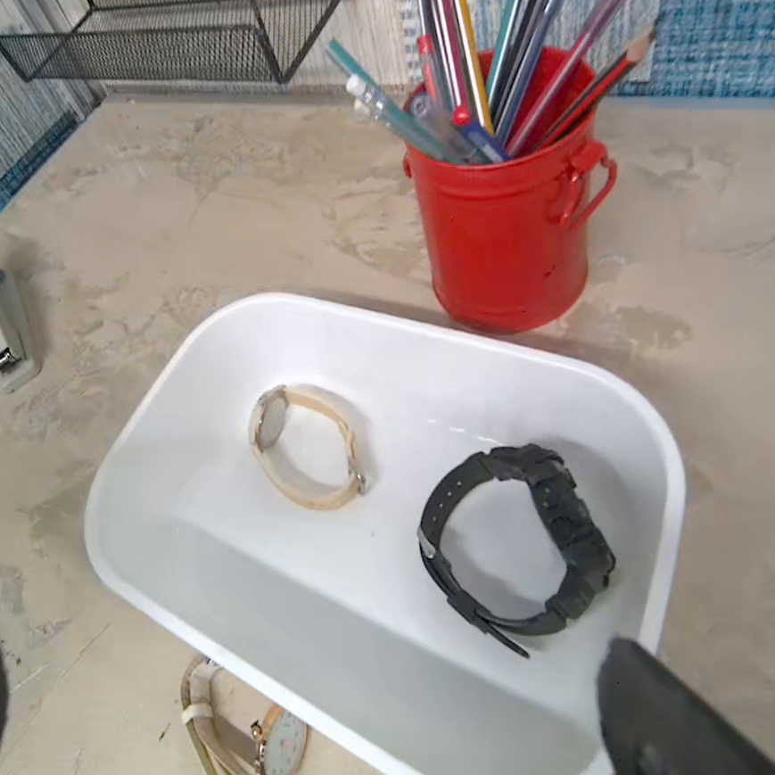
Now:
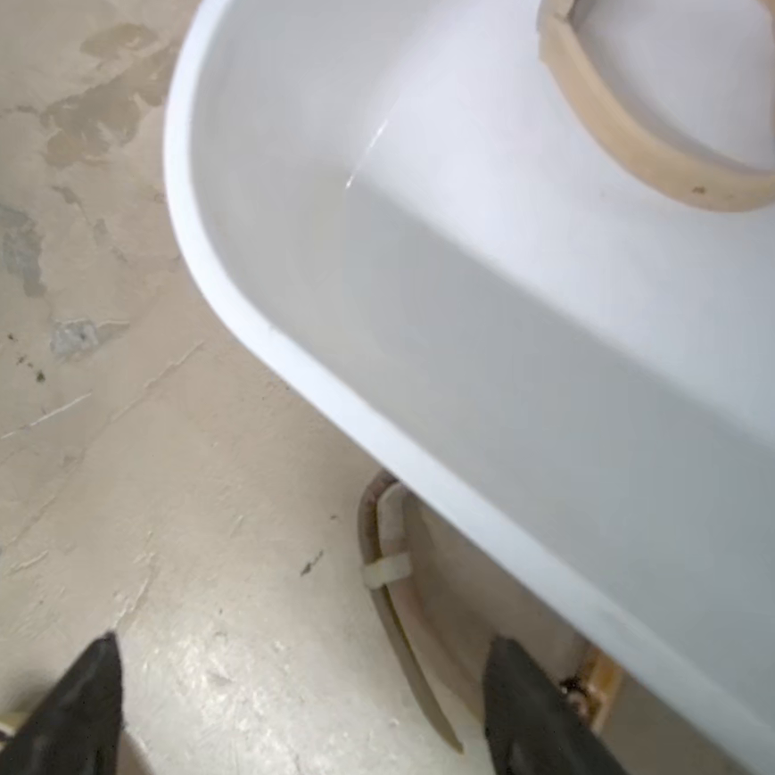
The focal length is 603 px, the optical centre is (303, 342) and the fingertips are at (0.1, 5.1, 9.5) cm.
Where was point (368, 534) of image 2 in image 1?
[185, 696]
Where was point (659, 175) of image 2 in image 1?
[298, 500]
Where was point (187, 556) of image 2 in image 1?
[98, 747]
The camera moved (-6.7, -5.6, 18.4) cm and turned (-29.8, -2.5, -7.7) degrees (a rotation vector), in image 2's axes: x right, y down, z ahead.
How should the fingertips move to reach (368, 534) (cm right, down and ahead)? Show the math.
Same point in image 1: (185, 696)
Lens distortion: small, but non-square pixels can throw off triangulation
Depth by eye ≈ 14.7 cm
Right of the camera ≈ 1.6 cm
Down from the camera ≈ 4.4 cm
From the fingertips = (right, down, depth) − fingertips = (1.6, 4.4, 14.7) − (0.1, 5.1, 9.5) = (1.5, -0.7, 5.2) cm
Between the fingers? no
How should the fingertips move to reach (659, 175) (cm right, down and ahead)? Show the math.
Same point in image 1: (298, 500)
Lens distortion: small
Without the rotation = (298, 500) rotated by (29.8, 2.5, 7.7) degrees = (325, 180)
Disparity in x = 325 − 659 = -334 px
Pixels from centre = 325 − 303 = 22 px
Depth = (focal length × move right − pixels from centre × move ahead) ÷ disparity = (603 × (-6.7) − 22 × 18.4) ÷ (-334) = (-4040.1 − 404.8) ÷ (-334) = -4444.9 ÷ (-334) = 13.3 cm
Right of the camera ≈ 7.9 cm
Down from the camera ≈ -3.4 cm
From the fingertips = (right, down, depth) − fingertips = (7.9, -3.4, 13.3) − (0.1, 5.1, 9.5) = (7.8, -8.5, 3.8) cm
Between the fingers? no
